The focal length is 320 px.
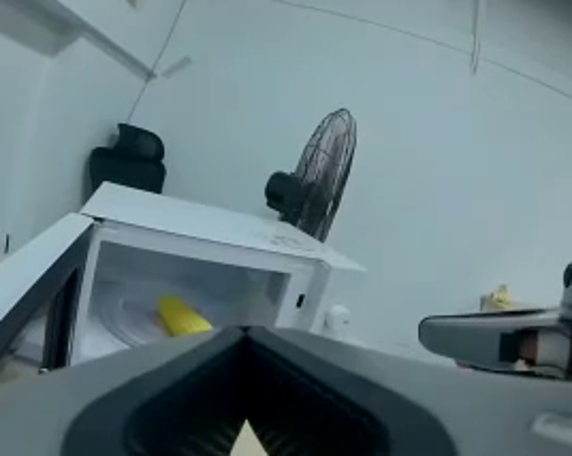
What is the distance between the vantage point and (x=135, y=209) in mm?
455

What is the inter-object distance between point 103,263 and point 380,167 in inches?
59.33

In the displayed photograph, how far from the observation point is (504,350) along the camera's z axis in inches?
7.11

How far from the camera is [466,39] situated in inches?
64.65

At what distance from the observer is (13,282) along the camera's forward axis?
0.163 meters

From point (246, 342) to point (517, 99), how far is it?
2.291m

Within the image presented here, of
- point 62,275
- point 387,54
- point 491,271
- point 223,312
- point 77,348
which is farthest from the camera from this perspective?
point 491,271

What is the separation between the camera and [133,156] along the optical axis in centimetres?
144.1

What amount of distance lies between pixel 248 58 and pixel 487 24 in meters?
1.508

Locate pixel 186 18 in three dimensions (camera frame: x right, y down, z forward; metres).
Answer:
(-0.557, -1.226, 1.571)

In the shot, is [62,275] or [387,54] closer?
[62,275]

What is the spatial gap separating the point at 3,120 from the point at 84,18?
0.487 m

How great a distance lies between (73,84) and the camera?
1.032 metres

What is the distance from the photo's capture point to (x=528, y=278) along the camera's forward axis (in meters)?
1.882

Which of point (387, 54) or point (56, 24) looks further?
point (387, 54)

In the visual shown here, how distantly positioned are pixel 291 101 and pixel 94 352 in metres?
1.579

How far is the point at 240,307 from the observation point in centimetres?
63.7

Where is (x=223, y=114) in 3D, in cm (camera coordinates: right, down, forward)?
(-34.2, -63.2, 168.4)

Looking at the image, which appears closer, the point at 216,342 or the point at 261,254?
the point at 216,342

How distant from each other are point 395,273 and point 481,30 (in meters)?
1.548

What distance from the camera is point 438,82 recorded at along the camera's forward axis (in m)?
1.680

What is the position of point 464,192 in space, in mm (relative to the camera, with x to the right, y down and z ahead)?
(1031, -177, 1784)

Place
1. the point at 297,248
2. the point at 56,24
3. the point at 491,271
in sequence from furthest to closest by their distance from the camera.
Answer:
1. the point at 491,271
2. the point at 56,24
3. the point at 297,248
